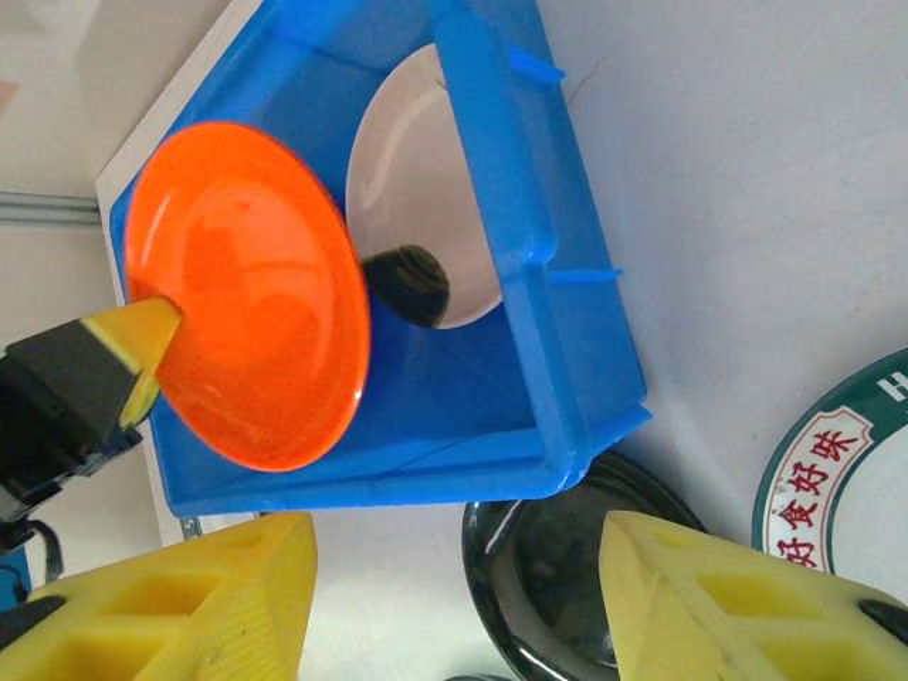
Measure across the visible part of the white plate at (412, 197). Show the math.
Physical size ≈ 14.5 cm
Opposite edges: (379, 89), (443, 327)
Size in the image = √((443 - 379)² + (327 - 89)²) = 246 px
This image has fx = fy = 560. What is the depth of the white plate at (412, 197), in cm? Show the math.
Depth = focal length · physical size / size in the image = 560 · 14.5 / 246 = 33.0 cm
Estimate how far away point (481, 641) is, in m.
0.347
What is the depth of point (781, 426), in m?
0.222
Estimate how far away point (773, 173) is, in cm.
21.4
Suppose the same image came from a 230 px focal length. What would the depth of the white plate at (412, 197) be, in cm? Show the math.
Depth = focal length · physical size / size in the image = 230 · 14.5 / 246 = 13.6 cm
